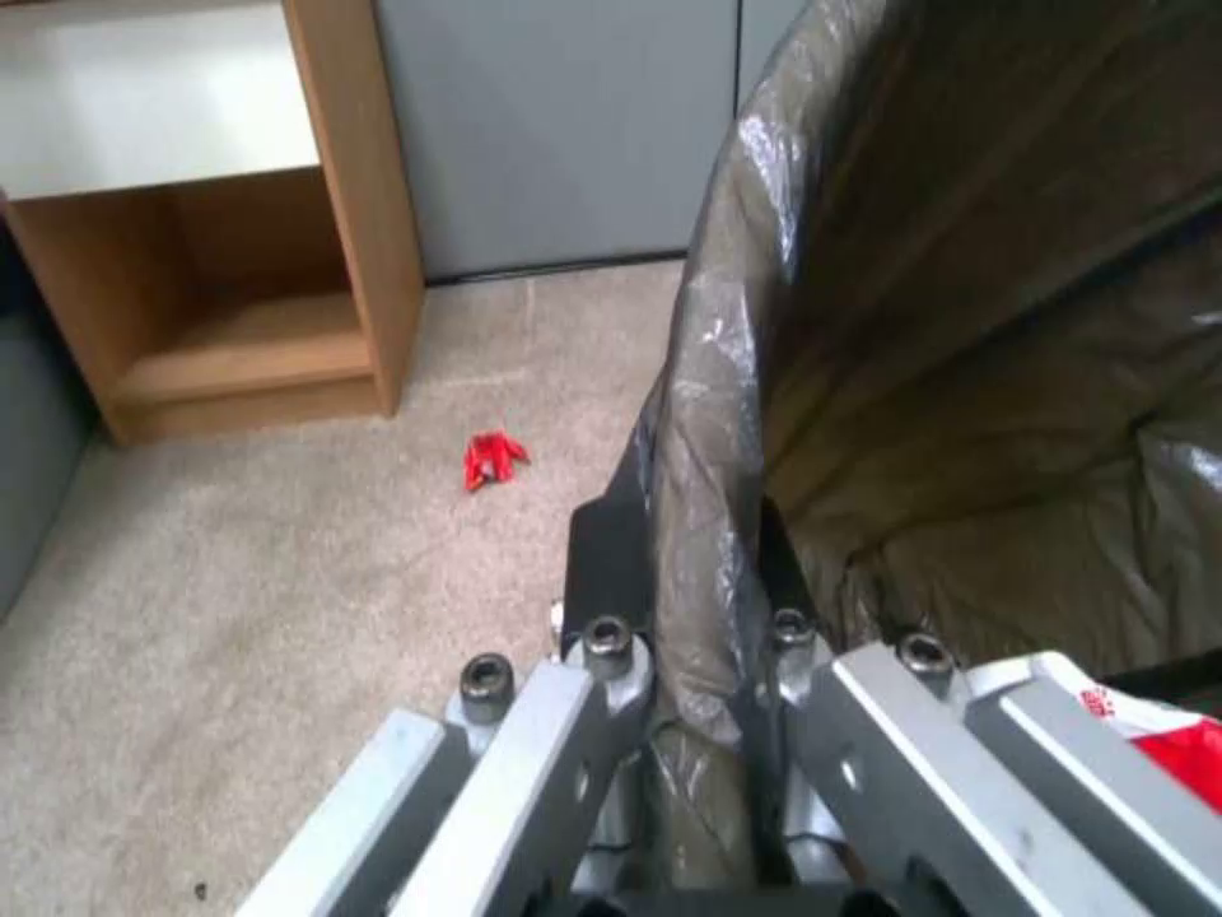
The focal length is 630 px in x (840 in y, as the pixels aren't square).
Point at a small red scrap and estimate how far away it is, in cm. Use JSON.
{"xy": [490, 456], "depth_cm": 83.1}
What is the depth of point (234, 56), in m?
0.696
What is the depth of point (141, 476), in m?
0.873
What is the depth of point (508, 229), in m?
1.165
